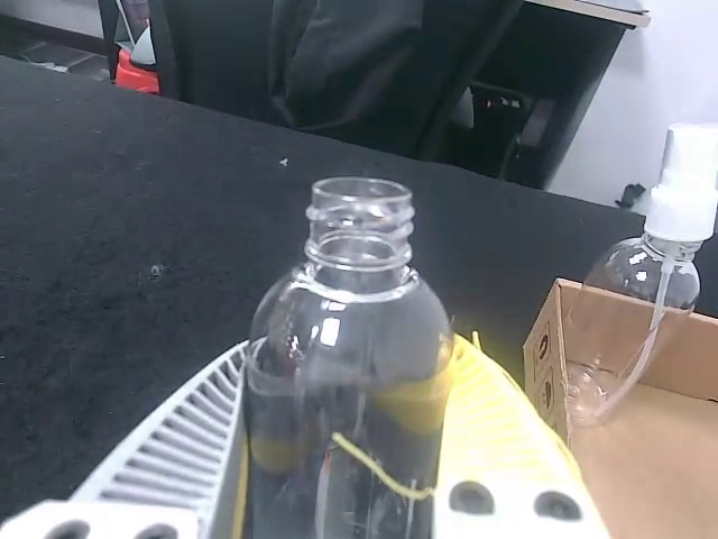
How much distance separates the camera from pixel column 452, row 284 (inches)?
16.6
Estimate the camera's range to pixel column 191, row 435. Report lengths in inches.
3.7
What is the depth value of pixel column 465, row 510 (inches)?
3.1
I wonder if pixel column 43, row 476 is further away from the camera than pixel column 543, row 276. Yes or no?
no
